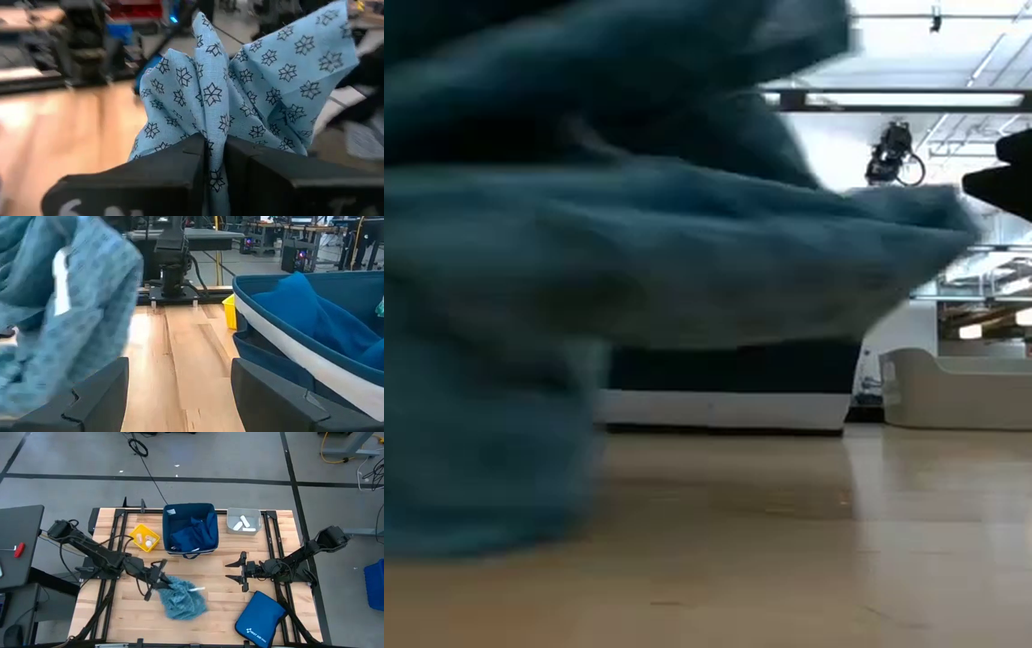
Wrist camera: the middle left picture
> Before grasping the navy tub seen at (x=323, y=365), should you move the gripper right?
yes
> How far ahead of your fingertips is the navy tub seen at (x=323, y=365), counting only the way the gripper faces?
Still 0.073 meters.
